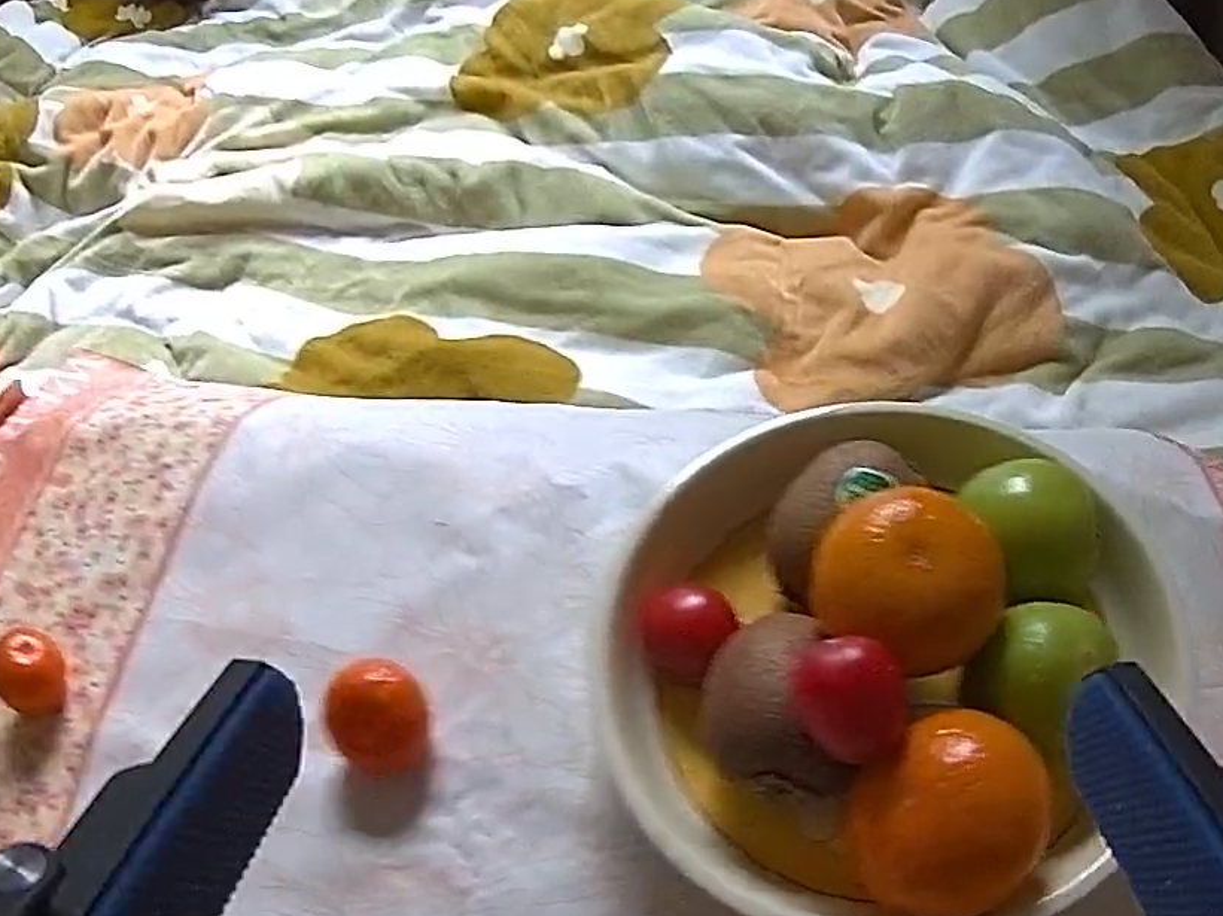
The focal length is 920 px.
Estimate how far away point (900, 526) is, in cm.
25.6
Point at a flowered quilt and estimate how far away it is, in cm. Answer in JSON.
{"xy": [977, 177], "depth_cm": 73.6}
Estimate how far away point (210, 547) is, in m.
0.357
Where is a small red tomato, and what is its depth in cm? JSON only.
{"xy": [680, 621], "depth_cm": 28.9}
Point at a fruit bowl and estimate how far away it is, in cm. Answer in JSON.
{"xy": [730, 487], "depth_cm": 33.3}
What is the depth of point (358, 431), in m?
0.401
